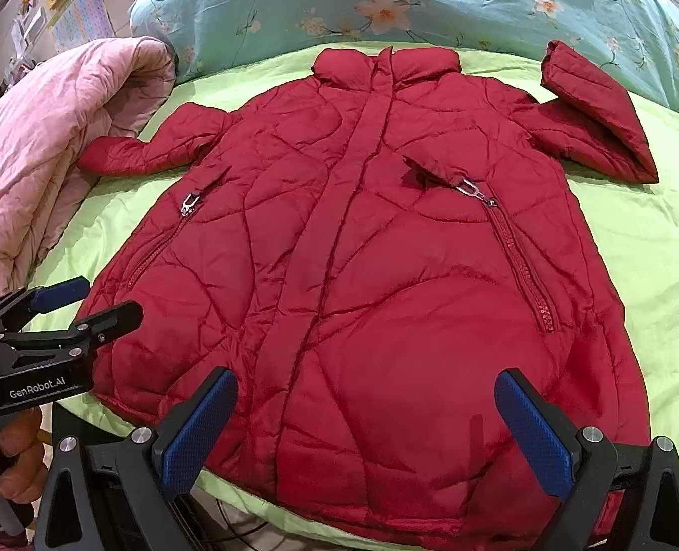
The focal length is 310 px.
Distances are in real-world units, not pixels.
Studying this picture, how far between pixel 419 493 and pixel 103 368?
0.902 ft

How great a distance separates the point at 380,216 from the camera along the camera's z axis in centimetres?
23.0

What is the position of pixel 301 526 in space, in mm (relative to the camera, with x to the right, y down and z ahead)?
(-26, 149, 139)

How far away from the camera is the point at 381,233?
8.49 inches

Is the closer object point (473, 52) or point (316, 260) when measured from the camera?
point (316, 260)

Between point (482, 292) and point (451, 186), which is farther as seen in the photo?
point (451, 186)

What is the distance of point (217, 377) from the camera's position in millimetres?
98

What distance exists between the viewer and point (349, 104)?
0.409 metres

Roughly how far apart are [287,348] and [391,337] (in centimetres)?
6.2

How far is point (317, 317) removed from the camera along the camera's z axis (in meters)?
0.186

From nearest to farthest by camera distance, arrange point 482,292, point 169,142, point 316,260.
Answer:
point 482,292 < point 316,260 < point 169,142

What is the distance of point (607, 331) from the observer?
11.9 centimetres

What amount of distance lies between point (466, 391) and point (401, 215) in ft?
0.461

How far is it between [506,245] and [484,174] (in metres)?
0.094

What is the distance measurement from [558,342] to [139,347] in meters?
0.307

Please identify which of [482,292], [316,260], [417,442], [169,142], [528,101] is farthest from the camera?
[169,142]

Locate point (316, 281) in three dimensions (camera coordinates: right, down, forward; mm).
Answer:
(-15, 4, 201)

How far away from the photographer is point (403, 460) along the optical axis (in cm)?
12.4

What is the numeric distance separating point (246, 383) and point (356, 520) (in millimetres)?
109

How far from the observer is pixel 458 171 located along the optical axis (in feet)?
0.815

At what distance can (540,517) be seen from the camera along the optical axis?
3.14 inches

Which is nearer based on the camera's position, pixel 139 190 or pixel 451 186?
pixel 451 186

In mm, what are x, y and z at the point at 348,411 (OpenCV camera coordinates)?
(4, 69, 146)
